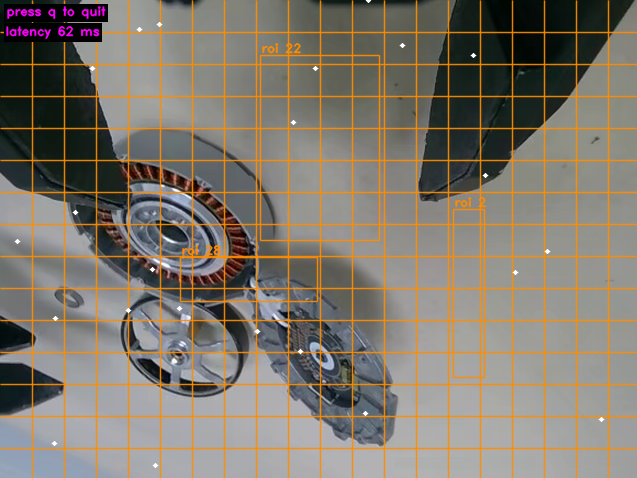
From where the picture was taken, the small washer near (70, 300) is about 27.3 cm away.
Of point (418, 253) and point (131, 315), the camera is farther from point (131, 315).
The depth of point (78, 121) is 8.3 cm.
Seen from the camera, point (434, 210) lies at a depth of 16.3 cm.
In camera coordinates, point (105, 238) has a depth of 18.9 cm.
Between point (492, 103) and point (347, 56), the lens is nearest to point (492, 103).
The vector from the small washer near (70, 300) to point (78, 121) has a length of 22.6 cm.
